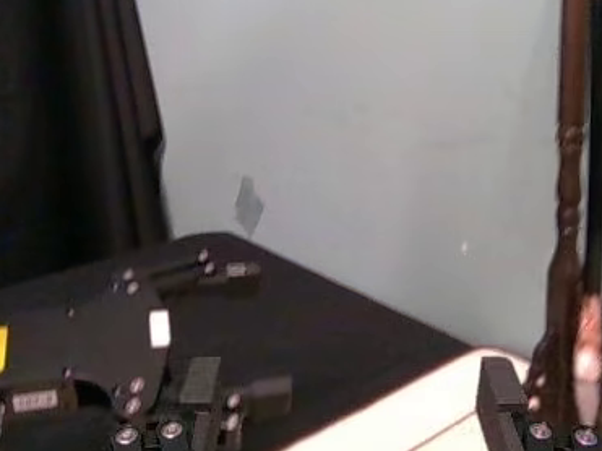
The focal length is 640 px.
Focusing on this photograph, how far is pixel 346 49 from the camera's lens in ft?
1.83

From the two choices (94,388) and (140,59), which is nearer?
(94,388)

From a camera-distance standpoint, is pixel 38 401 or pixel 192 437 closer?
pixel 192 437

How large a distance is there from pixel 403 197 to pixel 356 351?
13.6 cm

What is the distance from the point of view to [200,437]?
14.5 centimetres

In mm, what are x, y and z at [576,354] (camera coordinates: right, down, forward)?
(130, 61, 302)

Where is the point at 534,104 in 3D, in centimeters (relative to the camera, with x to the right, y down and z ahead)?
(15.8, -8.2, 42.1)

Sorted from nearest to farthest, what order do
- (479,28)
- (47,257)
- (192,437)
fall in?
(192,437) → (479,28) → (47,257)

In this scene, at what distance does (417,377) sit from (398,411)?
4.2 centimetres

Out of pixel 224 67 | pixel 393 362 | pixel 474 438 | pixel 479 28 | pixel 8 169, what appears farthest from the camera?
pixel 8 169

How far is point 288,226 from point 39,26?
0.46 metres

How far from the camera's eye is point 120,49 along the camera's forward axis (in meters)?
0.88

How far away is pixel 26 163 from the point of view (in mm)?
883

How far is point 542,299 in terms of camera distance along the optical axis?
45.6 cm

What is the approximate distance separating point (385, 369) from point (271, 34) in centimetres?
35.3

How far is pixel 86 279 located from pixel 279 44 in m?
0.34

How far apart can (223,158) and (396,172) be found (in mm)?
310

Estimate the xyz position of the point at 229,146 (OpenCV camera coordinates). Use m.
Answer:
(-0.087, -0.097, 0.778)

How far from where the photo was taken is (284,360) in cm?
51.5

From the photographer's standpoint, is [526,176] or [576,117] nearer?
[576,117]

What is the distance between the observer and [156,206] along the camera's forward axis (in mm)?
959

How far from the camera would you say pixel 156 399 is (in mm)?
276

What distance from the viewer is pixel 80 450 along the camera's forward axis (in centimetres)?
43.0
